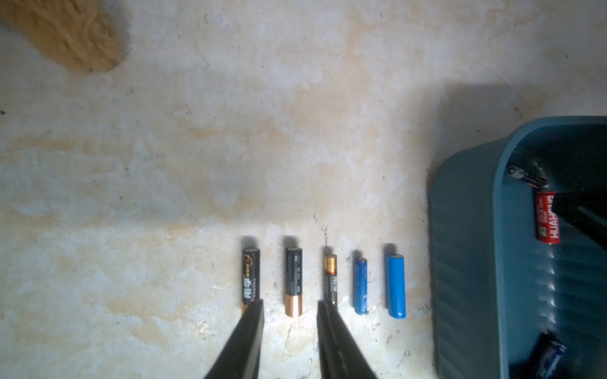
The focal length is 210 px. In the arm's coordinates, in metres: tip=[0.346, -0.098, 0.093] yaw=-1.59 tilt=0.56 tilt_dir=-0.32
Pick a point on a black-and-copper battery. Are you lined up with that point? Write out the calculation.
Black-and-copper battery: pixel (294, 297)
Spot straight below the gripper: (279, 262)
Error right in the image ≈ 0.009 m
Error up in the image ≈ -0.023 m
Image right, in the arm's axes = (cos(yaw), sin(yaw)) = (cos(-1.59), sin(-1.59)) = (-0.019, -1.000)
Image up, in the arm's axes = (-sin(yaw), cos(yaw)) = (1.000, -0.019)
Move = error right × image right + error up × image up = 0.009 × (-0.019, -1.000) + (-0.023) × (1.000, -0.019) = (-0.023, -0.009) m
Target = tip + move = (0.346, -0.098) + (-0.023, -0.009) = (0.323, -0.107) m
Distance to move = √((-0.023)² + (-0.009)²) = 0.025 m
Lined up (within 0.02 m)? 0.025 ≥ 0.02, so no
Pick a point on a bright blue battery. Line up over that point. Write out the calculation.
Bright blue battery: pixel (395, 261)
Spot straight below the gripper: (279, 262)
Error right in the image ≈ 0.095 m
Error up in the image ≈ -0.001 m
Image right, in the arm's axes = (cos(yaw), sin(yaw)) = (cos(-1.59), sin(-1.59)) = (-0.019, -1.000)
Image up, in the arm's axes = (-sin(yaw), cos(yaw)) = (1.000, -0.019)
Move = error right × image right + error up × image up = 0.095 × (-0.019, -1.000) + (-0.001) × (1.000, -0.019) = (-0.003, -0.095) m
Target = tip + move = (0.346, -0.098) + (-0.003, -0.095) = (0.343, -0.193) m
Distance to move = √((-0.003)² + (-0.095)²) = 0.095 m
Lined up to begin with (within 0.02 m)? 0.095 ≥ 0.02, so no
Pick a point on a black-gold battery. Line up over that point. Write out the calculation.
Black-gold battery: pixel (329, 258)
Spot straight below the gripper: (279, 262)
Error right in the image ≈ 0.039 m
Error up in the image ≈ 0.003 m
Image right, in the arm's axes = (cos(yaw), sin(yaw)) = (cos(-1.59), sin(-1.59)) = (-0.019, -1.000)
Image up, in the arm's axes = (-sin(yaw), cos(yaw)) = (1.000, -0.019)
Move = error right × image right + error up × image up = 0.039 × (-0.019, -1.000) + 0.003 × (1.000, -0.019) = (0.002, -0.039) m
Target = tip + move = (0.346, -0.098) + (0.002, -0.039) = (0.348, -0.137) m
Distance to move = √(0.002² + (-0.039)²) = 0.039 m
Lined up to begin with (within 0.02 m)? 0.039 ≥ 0.02, so no
